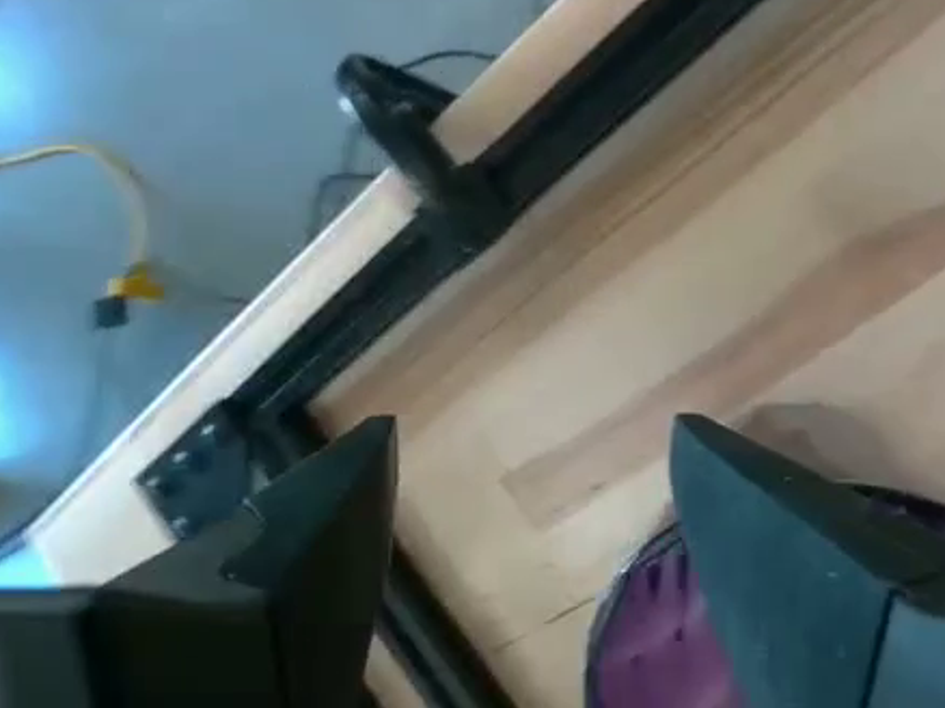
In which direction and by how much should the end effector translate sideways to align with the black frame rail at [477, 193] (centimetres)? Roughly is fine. 1 cm left.
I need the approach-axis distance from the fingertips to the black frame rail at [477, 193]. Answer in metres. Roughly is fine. Estimated 0.14 m.
